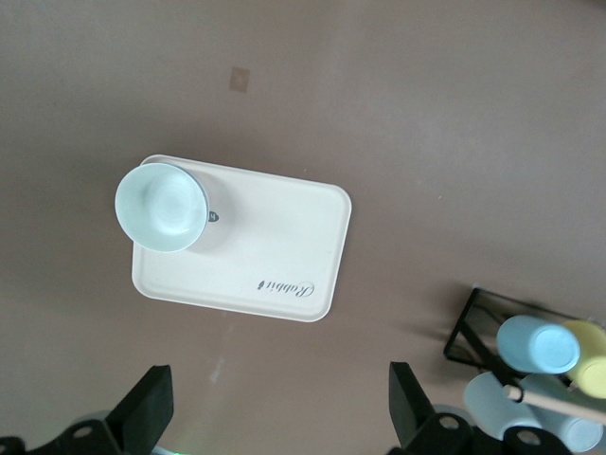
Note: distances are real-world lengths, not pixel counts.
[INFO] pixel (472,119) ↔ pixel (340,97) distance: 186 mm
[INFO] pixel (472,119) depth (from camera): 507 mm
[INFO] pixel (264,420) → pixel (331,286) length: 281 mm
